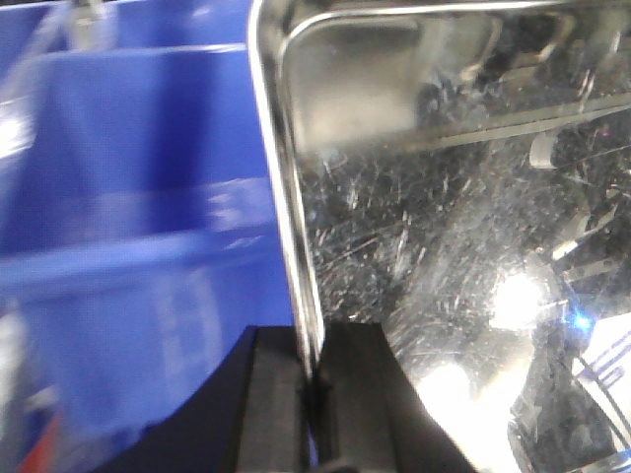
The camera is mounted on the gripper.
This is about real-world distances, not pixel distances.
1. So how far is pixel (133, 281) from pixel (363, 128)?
6.1 inches
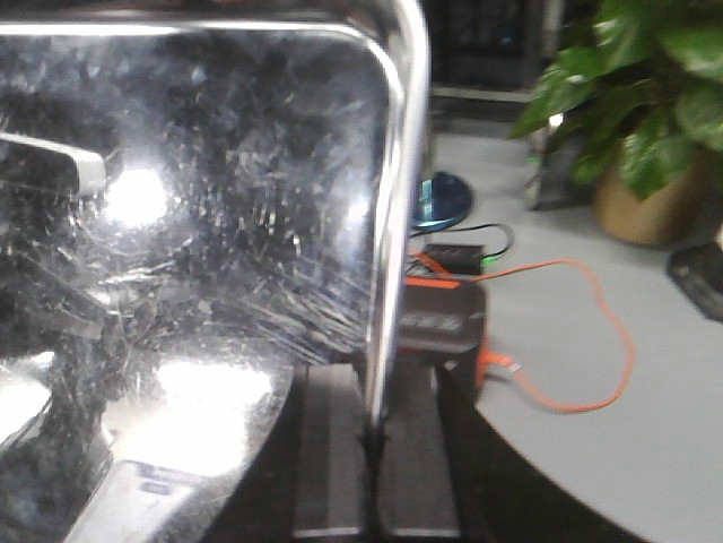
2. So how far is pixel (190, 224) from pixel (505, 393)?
47.8 inches
